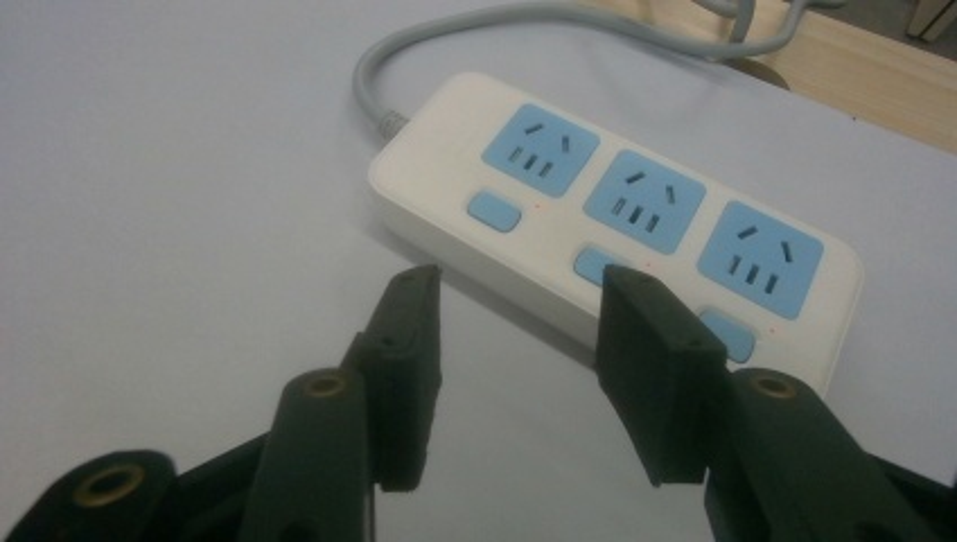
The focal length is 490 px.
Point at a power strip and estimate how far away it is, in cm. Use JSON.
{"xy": [533, 197], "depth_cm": 17.4}
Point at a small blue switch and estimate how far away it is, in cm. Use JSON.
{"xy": [493, 211], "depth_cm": 17.1}
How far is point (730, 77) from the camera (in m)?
0.240
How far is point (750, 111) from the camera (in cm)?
23.1
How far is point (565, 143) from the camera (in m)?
0.184
